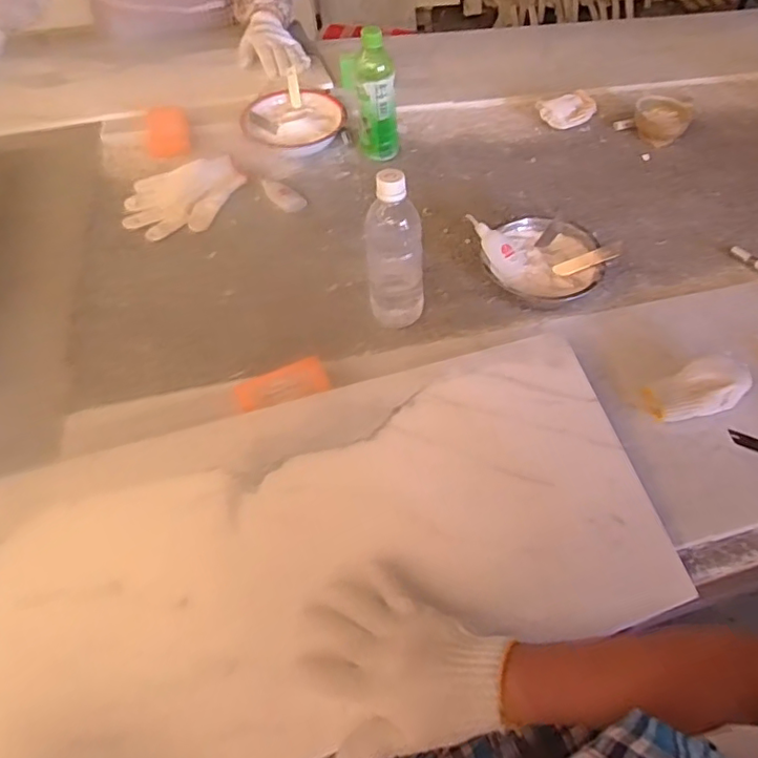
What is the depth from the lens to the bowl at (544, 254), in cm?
79.9
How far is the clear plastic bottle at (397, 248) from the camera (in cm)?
69.3
